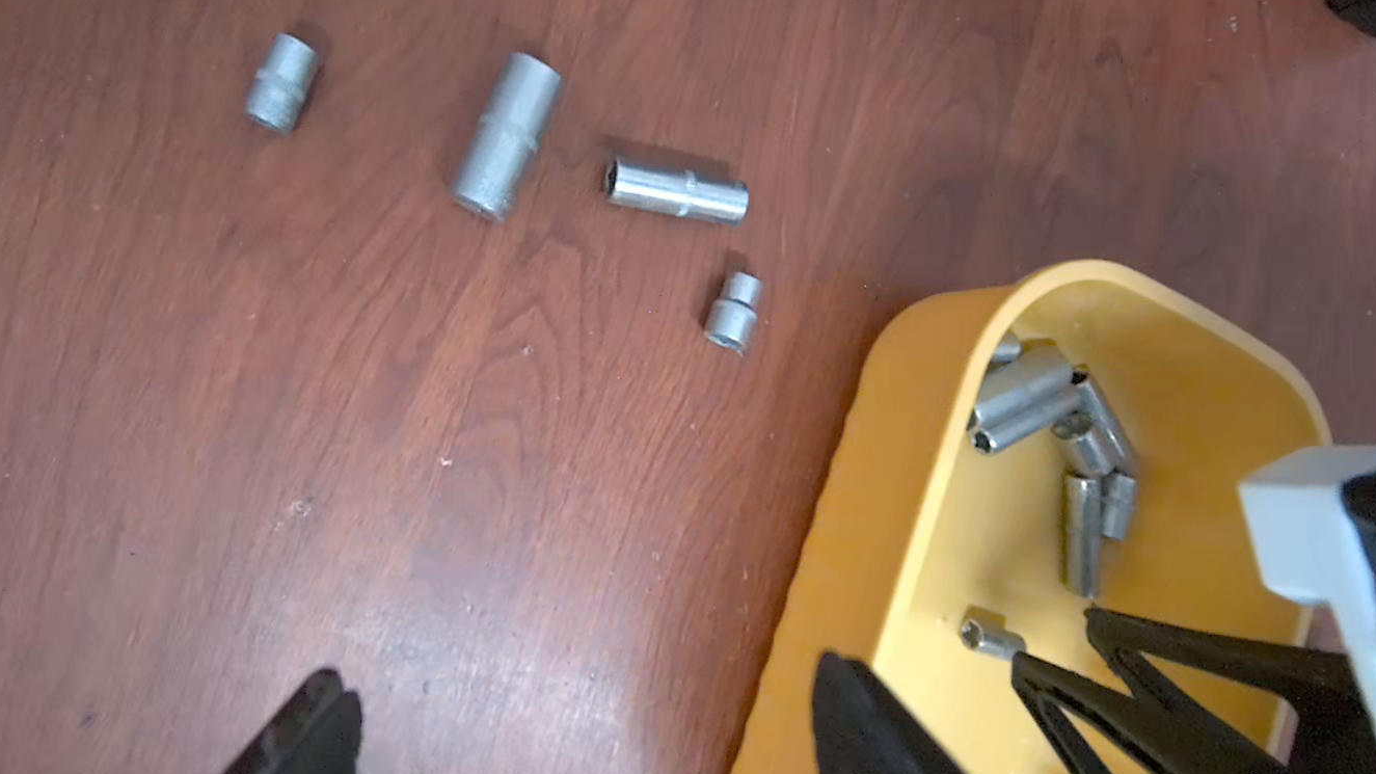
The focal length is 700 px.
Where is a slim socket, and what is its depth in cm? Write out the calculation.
Location: (667, 190)
Opposite edges: (604, 178), (748, 206)
Size in the image = sqrt((748 - 604)**2 + (206 - 178)**2) = 147 px
True size ~ 5.1 cm
Distance = focal length * true size / size in the image = 700 * 5.1 / 147 = 24.3 cm
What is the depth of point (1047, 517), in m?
0.29
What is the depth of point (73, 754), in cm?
19.8
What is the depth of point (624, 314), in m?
0.24
